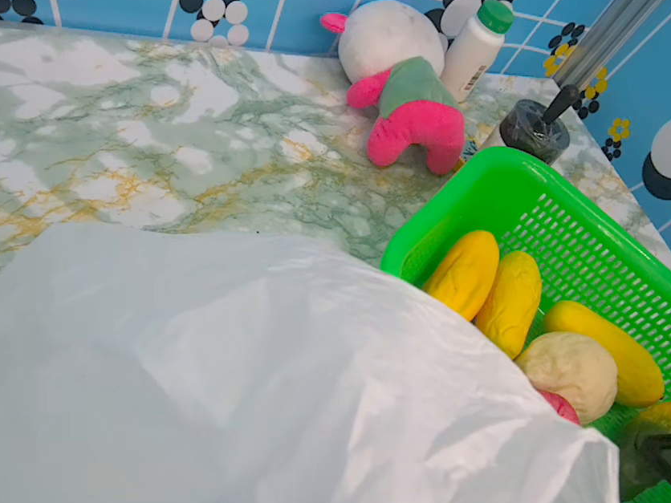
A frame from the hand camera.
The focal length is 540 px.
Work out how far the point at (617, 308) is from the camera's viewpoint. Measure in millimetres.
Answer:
512mm.
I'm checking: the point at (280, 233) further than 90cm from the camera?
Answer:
No.
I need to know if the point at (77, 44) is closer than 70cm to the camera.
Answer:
Yes.
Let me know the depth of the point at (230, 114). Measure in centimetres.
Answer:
52.3cm.
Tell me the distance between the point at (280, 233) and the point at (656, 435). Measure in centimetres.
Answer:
32.4cm.
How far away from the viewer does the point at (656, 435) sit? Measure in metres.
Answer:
0.410m.
